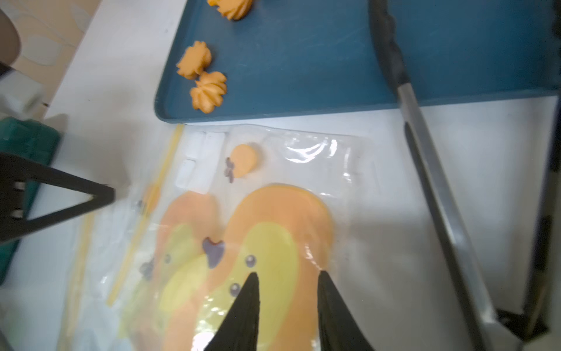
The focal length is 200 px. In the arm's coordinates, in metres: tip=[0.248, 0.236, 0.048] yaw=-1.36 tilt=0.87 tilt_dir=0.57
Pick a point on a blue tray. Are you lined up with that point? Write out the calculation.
Blue tray: at (294, 57)
Where the gripper would land if lowered vertically: (309, 274)
Offset right in the picture ≈ -0.006 m
Offset up in the picture ≈ 0.170 m
Picture right, in the arm's axes = (cos(yaw), sin(yaw)) = (cos(-1.36), sin(-1.36)) = (0.209, -0.978)
Picture up, in the arm's axes = (-sin(yaw), cos(yaw)) = (0.978, 0.209)
Move = offset right * picture right + offset up * picture up = -0.006 * (0.209, -0.978) + 0.170 * (0.978, 0.209) = (0.165, 0.041) m
Goal = tip + move = (0.248, 0.236) + (0.165, 0.041) = (0.413, 0.277) m
Distance to move = sqrt(0.165^2 + 0.041^2) = 0.170 m
Lined up (within 0.02 m)? 0.170 >= 0.02, so no
